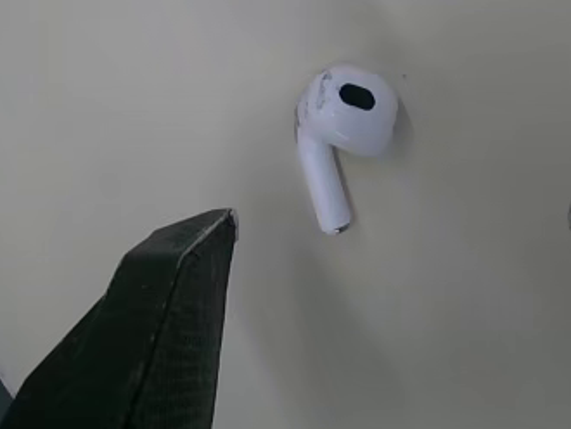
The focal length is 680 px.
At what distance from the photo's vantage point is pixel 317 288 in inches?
5.20

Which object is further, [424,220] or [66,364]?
[424,220]

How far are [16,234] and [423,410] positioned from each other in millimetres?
86

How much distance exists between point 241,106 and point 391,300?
47 millimetres

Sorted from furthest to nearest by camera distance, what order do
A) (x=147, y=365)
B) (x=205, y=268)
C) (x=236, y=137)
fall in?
(x=236, y=137) > (x=205, y=268) > (x=147, y=365)

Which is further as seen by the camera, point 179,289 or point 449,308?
point 449,308

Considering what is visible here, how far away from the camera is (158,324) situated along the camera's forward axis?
0.07 meters

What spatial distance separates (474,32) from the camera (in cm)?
11.4

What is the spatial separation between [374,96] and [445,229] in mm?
29

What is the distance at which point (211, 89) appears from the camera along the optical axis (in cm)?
12.1

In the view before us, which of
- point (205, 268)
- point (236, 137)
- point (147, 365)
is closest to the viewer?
point (147, 365)

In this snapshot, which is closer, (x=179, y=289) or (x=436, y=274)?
(x=179, y=289)

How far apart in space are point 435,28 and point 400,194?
3.1cm

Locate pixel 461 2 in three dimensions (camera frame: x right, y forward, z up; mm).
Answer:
(31, 113, 37)

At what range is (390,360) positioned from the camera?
0.442 ft

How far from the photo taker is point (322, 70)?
0.12 meters

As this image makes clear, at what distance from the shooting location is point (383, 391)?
5.36 inches

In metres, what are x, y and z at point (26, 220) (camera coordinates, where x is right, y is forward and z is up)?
(-0.049, 0.134, -0.001)

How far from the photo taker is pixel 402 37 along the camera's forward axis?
0.12m

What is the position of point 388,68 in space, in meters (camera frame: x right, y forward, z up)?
(0.018, 0.117, 0.026)

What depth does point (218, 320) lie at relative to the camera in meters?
0.10

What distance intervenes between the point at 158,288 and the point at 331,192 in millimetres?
56
